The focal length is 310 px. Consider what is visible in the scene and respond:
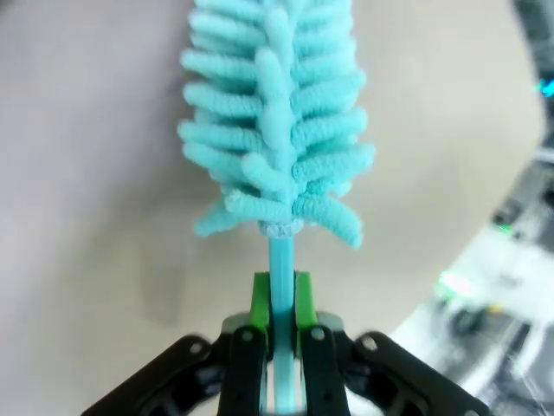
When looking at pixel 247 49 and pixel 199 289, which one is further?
pixel 199 289

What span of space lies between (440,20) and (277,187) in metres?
0.259

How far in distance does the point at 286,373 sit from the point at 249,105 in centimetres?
11.0

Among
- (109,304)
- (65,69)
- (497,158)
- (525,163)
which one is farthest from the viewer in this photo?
(525,163)

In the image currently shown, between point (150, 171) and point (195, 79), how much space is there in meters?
0.061

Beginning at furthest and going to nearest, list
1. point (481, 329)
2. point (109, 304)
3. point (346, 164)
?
point (481, 329) > point (109, 304) > point (346, 164)

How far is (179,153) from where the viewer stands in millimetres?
179

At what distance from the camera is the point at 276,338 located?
0.125m

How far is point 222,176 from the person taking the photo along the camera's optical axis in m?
0.120

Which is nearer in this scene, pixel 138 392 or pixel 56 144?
pixel 138 392

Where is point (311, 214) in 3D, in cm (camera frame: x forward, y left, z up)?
(11.8, -1.3, -0.1)

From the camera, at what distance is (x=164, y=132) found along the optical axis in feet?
0.565

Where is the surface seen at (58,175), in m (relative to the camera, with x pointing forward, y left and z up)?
(0.153, 0.129, 0.022)

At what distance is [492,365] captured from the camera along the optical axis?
2.014 ft

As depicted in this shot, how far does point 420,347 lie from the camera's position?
1.967 feet

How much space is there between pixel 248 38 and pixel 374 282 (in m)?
0.234

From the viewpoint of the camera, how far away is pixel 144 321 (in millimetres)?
199

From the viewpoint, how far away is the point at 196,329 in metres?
0.216

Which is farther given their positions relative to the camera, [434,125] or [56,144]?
[434,125]

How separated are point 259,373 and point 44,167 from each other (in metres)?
0.163

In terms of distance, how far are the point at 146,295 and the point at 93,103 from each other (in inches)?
5.00

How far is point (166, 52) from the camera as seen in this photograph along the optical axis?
0.159 metres

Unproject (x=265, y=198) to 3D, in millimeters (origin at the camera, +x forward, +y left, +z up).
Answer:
(115, 4, 5)
